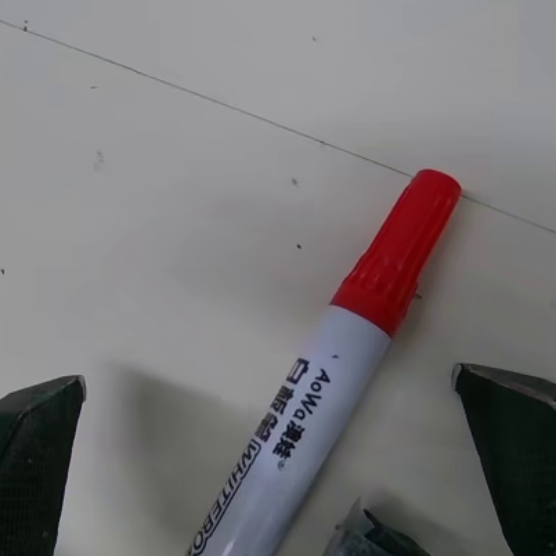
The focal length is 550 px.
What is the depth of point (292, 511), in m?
0.100
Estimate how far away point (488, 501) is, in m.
0.100
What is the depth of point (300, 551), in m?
0.106
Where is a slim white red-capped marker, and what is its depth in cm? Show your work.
Position in the image: (316, 430)
Edge pixels: (269, 409), (333, 445)
Size in the image = sqrt((333 - 269)^2 + (445 - 409)^2) = 73 px
Actual size ≈ 1.3 cm
Depth = focal length * actual size / size in the image = 550 * 1.3 / 73 = 9.8 cm
